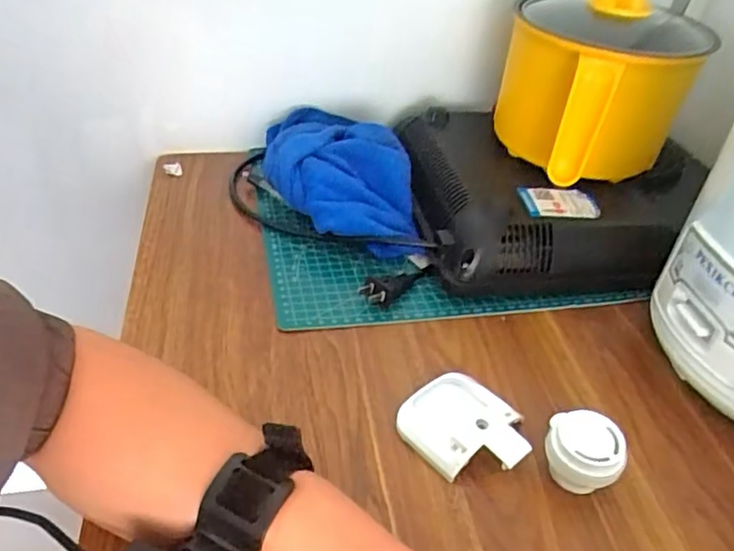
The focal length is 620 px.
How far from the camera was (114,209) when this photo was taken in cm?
134.7

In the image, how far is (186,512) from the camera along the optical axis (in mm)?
299

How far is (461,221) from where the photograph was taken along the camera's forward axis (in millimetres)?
523

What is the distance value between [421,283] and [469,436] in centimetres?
16.1

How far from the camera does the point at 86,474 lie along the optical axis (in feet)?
1.03

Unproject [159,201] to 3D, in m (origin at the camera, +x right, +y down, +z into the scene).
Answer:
(-0.212, -0.076, 0.624)

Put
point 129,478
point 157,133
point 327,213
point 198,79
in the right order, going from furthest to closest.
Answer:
point 157,133
point 198,79
point 327,213
point 129,478

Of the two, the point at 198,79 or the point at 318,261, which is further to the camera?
the point at 198,79

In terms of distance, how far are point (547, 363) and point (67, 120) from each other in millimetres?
1179

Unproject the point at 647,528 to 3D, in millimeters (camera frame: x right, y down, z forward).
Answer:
(166, 150, 378)

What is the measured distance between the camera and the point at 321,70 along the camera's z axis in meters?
0.84

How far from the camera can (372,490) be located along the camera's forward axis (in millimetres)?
374

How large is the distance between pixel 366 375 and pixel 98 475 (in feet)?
0.65

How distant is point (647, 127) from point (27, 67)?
1.20 m

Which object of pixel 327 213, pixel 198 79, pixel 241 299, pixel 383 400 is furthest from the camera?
pixel 198 79

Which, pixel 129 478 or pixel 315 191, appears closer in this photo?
pixel 129 478

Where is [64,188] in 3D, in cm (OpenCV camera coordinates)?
(-67.5, -19.3, 134.8)

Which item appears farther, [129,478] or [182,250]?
[182,250]

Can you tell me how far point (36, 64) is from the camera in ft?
4.02

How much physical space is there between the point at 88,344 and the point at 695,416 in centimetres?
41.0

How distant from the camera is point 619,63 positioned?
1.590ft

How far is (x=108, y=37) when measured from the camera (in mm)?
1141

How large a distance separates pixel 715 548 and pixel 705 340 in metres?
0.13
